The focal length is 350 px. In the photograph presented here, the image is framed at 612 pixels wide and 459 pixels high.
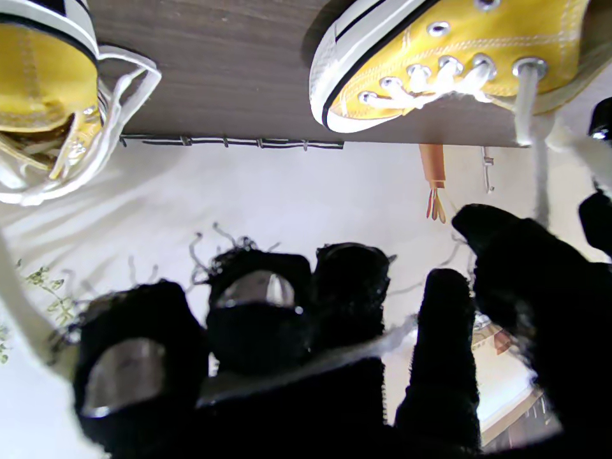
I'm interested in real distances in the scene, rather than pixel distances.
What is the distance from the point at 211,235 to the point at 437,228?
1.285 ft

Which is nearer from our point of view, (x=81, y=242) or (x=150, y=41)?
(x=150, y=41)

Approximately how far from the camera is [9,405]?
0.998ft

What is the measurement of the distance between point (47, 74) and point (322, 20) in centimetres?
12.9

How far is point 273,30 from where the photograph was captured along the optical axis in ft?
0.61

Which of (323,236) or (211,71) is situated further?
(323,236)

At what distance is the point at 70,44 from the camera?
12.8 centimetres

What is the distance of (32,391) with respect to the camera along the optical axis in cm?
31.6

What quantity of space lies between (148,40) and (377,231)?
1.442 ft

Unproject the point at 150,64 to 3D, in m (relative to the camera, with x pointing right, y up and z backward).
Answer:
(-0.091, 0.097, -0.202)

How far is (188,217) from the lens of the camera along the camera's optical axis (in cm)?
43.1

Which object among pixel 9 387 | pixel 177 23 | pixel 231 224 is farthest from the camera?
pixel 231 224

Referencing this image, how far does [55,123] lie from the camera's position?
5.31 inches

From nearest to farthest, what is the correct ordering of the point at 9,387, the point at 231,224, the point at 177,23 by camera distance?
1. the point at 177,23
2. the point at 9,387
3. the point at 231,224

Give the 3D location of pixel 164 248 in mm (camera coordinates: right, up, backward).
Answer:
(-170, -23, -412)

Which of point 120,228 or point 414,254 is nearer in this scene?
point 120,228

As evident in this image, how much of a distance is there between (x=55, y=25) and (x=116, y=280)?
311 mm

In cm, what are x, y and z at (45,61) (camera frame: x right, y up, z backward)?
(-9.4, 6.1, -12.3)

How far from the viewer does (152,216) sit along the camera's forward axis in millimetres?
410

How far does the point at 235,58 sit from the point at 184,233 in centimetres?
26.4

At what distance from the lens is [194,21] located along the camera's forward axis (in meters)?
0.17

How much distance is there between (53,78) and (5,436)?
34.6 cm

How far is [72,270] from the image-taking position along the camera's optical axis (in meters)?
0.36
